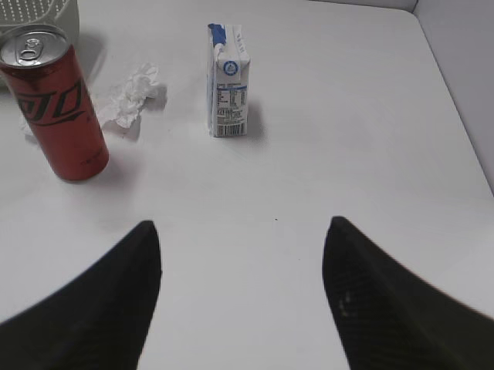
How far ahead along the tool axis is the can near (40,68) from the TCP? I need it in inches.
Close to 7.3 in.
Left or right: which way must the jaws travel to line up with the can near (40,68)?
Left for the can near (40,68).
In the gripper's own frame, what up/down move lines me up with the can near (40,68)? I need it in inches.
Shift 1.0 in up.
